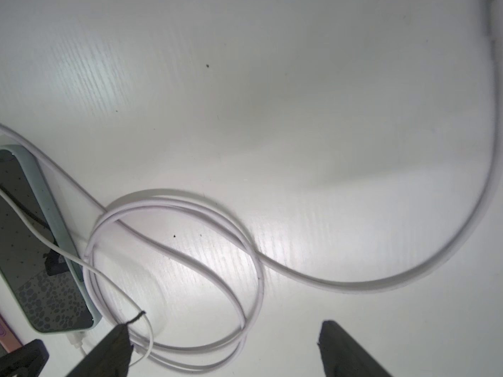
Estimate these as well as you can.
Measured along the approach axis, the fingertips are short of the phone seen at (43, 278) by 91 millimetres.
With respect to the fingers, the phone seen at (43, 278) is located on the left.
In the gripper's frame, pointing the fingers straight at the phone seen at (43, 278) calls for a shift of 155 millimetres to the left and 57 millimetres down.
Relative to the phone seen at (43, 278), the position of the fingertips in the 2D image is lower.
